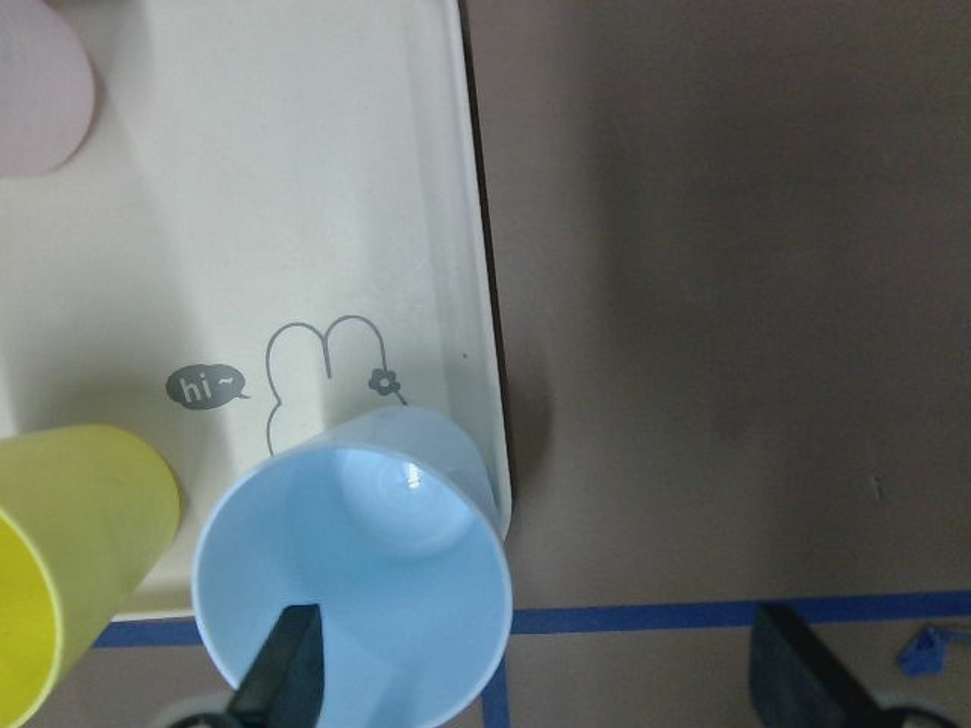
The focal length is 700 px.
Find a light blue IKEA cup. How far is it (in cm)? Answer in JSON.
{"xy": [369, 524], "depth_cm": 24.7}
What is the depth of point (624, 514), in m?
0.247
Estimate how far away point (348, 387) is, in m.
0.242
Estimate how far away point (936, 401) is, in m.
0.235
